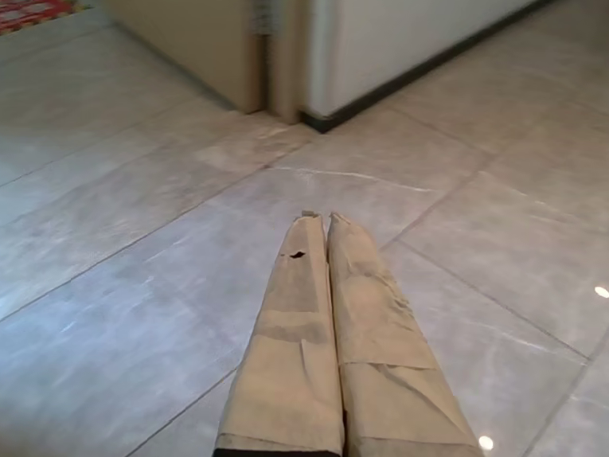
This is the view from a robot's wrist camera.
At what distance from the camera does the spot at pixel (116, 25) appear?
183 centimeters.

At what distance from the camera does the spot at pixel (400, 167) appear?
126 centimeters.

At what distance from the camera does the spot at pixel (546, 194) appear?
121 centimeters.

At what distance from the camera does the spot at pixel (13, 392) appear?
78 centimeters.

